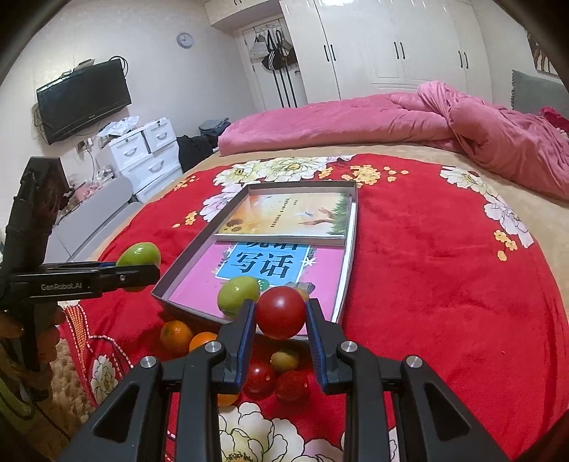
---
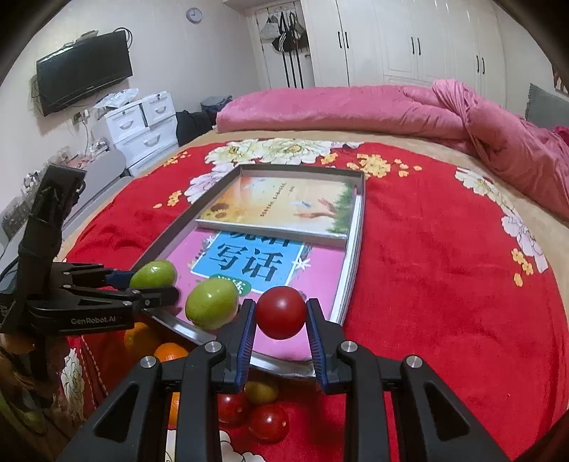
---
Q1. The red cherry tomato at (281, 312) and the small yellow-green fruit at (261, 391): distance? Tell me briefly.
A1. Estimated: 0.07 metres.

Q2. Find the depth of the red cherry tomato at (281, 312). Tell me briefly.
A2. The red cherry tomato at (281, 312) sits about 0.11 metres away.

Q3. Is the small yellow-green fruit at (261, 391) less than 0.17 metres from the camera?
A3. Yes.

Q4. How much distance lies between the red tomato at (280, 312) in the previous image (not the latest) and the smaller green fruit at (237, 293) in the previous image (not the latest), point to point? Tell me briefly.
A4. About 0.11 metres apart.

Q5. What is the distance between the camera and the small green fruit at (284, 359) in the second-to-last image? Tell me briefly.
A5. It's about 0.17 metres away.

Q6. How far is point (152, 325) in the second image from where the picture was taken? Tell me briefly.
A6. It's roughly 0.18 metres from the lens.

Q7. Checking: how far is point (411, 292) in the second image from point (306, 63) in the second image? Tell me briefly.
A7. Best guess: 3.42 metres.

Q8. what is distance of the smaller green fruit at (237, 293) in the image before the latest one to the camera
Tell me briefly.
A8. About 0.21 metres.

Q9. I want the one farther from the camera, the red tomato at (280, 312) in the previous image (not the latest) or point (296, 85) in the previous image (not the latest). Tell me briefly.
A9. point (296, 85) in the previous image (not the latest)

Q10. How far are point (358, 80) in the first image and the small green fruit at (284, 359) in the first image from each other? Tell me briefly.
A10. Looks like 2.74 metres.

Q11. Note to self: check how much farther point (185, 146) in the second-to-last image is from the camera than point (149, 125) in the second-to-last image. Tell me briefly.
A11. 0.33 metres more distance.

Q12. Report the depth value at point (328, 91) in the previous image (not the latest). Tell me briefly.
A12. Estimated at 2.05 metres.

